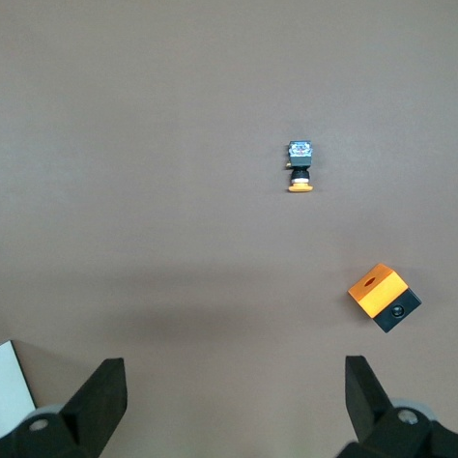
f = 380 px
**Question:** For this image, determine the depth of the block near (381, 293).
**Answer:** 550 mm

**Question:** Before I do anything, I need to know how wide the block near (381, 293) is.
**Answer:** 89 mm

